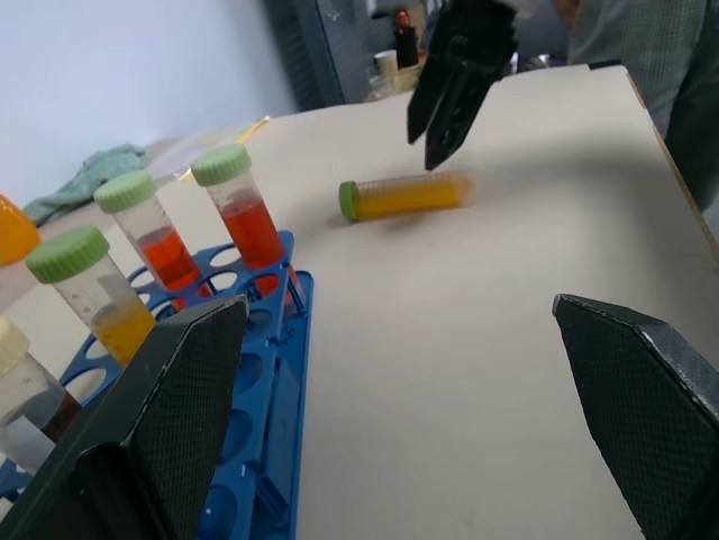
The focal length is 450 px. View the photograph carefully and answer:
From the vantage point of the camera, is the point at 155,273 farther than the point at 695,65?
No

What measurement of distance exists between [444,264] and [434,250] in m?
0.022

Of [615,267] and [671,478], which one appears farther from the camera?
[615,267]

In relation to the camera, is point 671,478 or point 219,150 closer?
point 671,478

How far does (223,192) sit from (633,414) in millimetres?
235

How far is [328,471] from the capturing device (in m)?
0.208

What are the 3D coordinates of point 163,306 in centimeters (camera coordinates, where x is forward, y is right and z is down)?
(29.5, -13.4, 2.3)

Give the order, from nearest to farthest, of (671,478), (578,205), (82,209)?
(671,478) < (578,205) < (82,209)

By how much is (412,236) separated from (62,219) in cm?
58.9

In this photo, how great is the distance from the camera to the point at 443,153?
34.8cm

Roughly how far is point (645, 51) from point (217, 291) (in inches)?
32.57

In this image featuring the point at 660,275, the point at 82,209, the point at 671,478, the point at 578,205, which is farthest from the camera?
the point at 82,209

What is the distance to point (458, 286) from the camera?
289mm

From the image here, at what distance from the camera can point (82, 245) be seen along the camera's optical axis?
8.05 inches

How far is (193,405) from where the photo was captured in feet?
0.234

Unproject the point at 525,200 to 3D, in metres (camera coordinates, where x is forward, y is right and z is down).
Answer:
(0.354, 0.130, -0.057)

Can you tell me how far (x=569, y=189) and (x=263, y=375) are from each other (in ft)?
0.920

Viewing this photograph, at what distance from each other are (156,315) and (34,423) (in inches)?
4.95

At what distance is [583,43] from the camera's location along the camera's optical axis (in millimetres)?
825

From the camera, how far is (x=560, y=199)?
1.125ft

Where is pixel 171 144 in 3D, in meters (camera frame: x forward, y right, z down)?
(0.830, -0.362, -0.240)

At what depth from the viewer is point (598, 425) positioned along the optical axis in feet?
0.277

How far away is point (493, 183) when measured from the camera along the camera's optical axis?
15.36 inches
